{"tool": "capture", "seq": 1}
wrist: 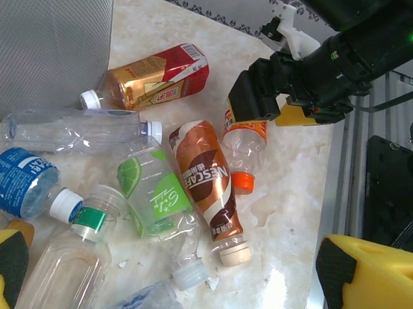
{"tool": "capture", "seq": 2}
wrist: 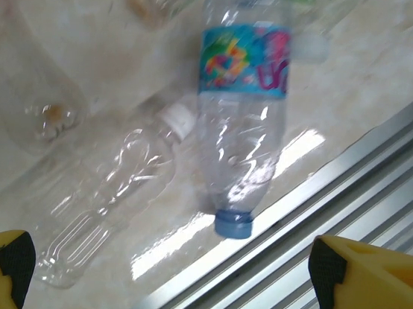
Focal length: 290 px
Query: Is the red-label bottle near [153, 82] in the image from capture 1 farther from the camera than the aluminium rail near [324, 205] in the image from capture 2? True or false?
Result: True
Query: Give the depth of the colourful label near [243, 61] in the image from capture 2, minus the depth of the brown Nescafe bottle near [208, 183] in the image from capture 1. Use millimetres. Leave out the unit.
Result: -115
